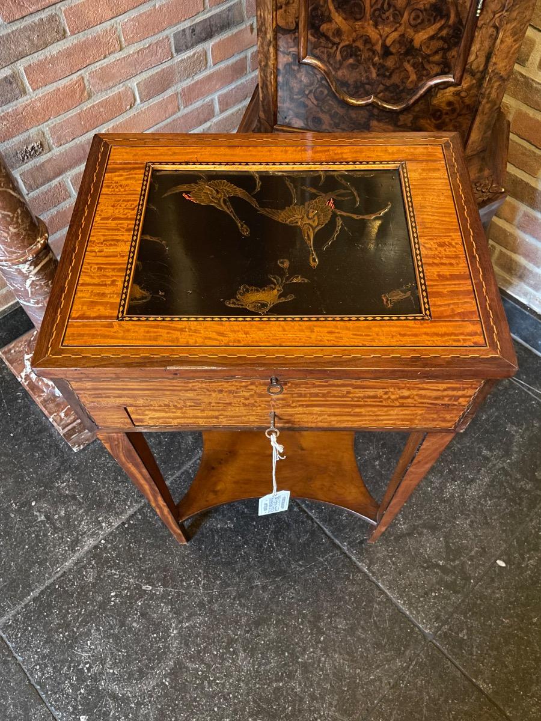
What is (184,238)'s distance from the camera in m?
0.84

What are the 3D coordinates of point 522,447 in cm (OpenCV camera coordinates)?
(62, 21, 138)

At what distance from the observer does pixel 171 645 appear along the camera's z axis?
1138 millimetres

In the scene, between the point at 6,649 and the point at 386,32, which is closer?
the point at 386,32

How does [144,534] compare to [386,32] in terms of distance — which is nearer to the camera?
[386,32]

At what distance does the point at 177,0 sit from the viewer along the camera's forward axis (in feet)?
4.25

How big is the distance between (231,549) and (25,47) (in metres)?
1.12

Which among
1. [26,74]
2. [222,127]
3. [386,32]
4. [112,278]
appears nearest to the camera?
[112,278]

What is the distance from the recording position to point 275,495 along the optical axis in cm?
103

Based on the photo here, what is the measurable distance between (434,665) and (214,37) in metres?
1.53

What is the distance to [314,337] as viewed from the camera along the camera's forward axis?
2.41ft

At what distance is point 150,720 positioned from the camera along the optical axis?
106 centimetres

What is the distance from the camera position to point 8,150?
3.91 feet

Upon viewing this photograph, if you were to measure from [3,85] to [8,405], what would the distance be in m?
0.76

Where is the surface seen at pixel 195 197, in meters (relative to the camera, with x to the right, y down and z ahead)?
(-0.12, -0.26, 0.89)

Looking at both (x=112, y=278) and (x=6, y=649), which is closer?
(x=112, y=278)

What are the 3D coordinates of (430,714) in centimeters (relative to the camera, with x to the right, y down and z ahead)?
(30, 67, 107)

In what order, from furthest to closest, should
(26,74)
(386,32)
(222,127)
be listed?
(222,127)
(26,74)
(386,32)

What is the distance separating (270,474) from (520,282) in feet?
2.87

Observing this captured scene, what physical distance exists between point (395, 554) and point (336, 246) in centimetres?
75

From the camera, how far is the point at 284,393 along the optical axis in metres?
0.78

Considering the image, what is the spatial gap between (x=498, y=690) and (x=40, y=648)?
91 centimetres

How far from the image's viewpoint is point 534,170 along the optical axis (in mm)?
1295
